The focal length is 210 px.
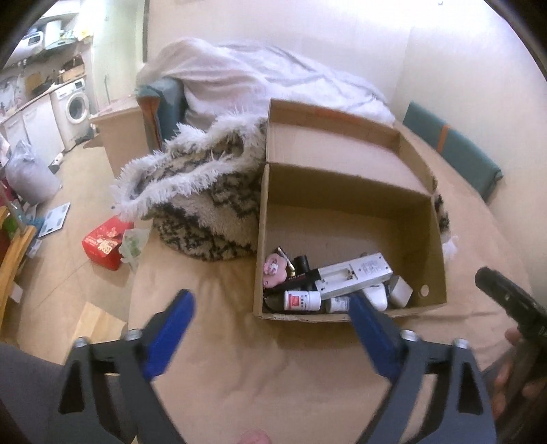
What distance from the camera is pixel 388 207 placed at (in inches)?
12.84

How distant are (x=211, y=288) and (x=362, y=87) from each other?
1.607 m

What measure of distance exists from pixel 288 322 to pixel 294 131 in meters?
0.308

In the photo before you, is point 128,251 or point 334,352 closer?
point 334,352

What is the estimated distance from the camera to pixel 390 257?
337mm

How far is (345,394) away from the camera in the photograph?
0.203m

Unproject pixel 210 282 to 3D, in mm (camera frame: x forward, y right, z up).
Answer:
(292, -89, -74)

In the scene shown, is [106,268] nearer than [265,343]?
No

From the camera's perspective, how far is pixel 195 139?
12.96 inches

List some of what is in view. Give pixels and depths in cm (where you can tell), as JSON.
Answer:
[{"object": "white square adapter", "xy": [400, 290], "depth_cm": 29.1}, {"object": "open cardboard box", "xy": [441, 260], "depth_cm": 24.4}, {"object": "washing machine", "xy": [77, 104]}, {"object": "red box", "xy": [106, 246], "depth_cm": 68.5}, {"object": "black-and-cream shaggy rug", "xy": [205, 205], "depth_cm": 29.2}, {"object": "red label", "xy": [302, 300], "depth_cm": 25.5}]

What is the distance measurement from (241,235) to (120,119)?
71.9cm

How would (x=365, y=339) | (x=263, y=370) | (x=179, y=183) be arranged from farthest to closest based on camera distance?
(x=179, y=183) → (x=263, y=370) → (x=365, y=339)

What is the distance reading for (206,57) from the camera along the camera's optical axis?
1.328ft

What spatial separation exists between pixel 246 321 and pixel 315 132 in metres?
0.336

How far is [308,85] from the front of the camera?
864 mm

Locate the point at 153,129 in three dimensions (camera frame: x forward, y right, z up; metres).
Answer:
(0.403, -0.283, 0.245)

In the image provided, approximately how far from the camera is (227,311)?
0.267 metres

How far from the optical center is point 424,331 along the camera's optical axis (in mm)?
265
